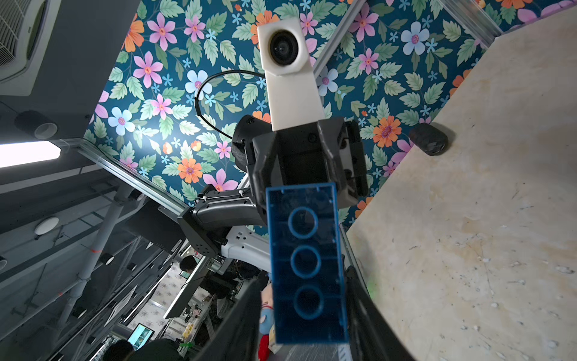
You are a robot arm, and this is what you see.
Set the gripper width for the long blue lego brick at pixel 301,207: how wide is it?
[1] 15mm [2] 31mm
2
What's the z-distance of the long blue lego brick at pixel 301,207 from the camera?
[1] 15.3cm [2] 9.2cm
2
